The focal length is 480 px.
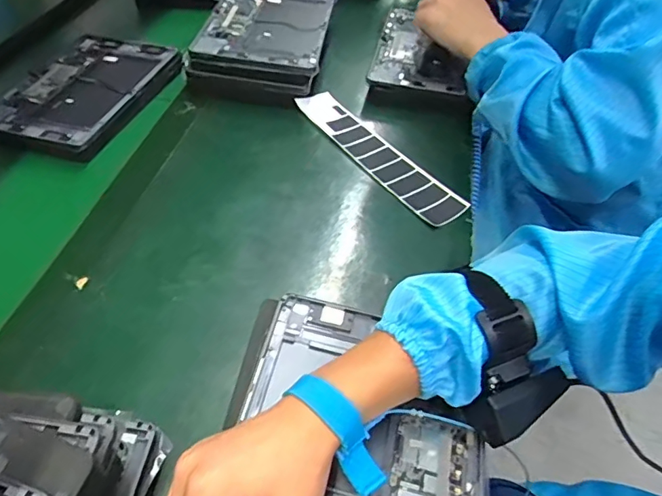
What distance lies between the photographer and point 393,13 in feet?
2.57

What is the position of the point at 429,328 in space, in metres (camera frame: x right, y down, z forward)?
(0.060, 0.050, 0.303)

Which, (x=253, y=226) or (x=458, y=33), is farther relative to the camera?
(x=458, y=33)

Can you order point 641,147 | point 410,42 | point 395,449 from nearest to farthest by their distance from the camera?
point 395,449 < point 641,147 < point 410,42

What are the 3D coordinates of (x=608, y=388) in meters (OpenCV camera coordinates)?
(0.183, 0.093, 0.334)

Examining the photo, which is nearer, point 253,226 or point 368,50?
point 253,226

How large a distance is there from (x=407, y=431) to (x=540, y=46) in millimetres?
407

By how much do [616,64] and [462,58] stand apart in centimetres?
23.6

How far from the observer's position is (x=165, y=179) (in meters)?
0.53

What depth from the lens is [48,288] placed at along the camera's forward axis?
416mm

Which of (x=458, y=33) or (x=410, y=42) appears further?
(x=410, y=42)

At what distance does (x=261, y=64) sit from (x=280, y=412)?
458 mm

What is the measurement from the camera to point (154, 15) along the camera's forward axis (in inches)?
32.49

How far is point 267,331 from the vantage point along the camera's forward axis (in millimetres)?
381

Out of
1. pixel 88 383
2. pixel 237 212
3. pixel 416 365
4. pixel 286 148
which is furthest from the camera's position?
pixel 286 148

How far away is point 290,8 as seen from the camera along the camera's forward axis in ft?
2.32

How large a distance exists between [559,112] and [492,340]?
0.25 metres

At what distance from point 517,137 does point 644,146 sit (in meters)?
0.11

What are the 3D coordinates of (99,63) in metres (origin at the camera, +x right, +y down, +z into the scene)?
(-0.325, -0.259, 0.653)

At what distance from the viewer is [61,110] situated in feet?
1.89

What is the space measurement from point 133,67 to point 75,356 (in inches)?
17.15

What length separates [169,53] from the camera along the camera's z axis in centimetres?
67.0

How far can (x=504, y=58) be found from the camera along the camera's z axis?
0.51 metres
